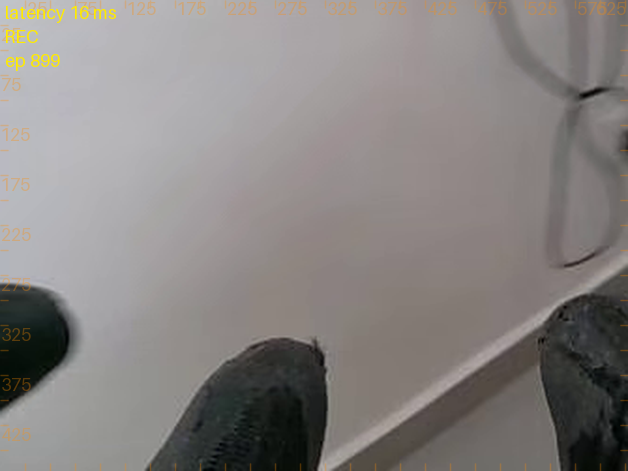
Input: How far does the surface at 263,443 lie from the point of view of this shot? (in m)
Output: 0.074 m
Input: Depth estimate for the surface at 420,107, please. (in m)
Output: 0.908 m
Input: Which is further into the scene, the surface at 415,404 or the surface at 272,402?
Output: The surface at 415,404
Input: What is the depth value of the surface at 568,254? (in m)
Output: 1.091 m
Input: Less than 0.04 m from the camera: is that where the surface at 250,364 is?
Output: No
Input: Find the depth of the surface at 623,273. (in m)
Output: 1.137 m
